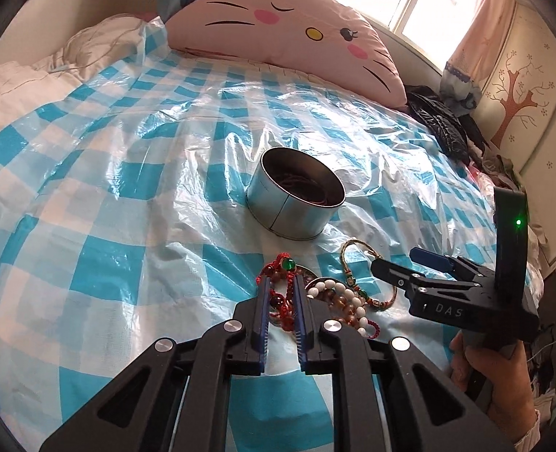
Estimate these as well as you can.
Q1. Looking at this photo, would you say the point at (306,61) is nearer to the camera than the point at (260,201)?
A1. no

Q2. Please compare the point at (300,59) and the point at (100,246) and say which is nearer to the camera. Reply in plain English.
A2. The point at (100,246), it seems.

Q3. The point at (303,122): more than 280 millimeters from the lens or not?
A3. yes

Q4. Does the point at (268,195) sit beyond the 90 millimeters mark from the camera?
A4. yes

